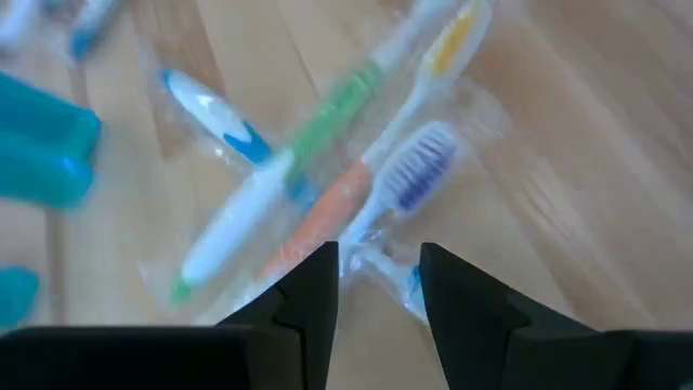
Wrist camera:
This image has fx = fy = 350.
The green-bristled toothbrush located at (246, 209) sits 2.7 inches from the gripper's fingertips.
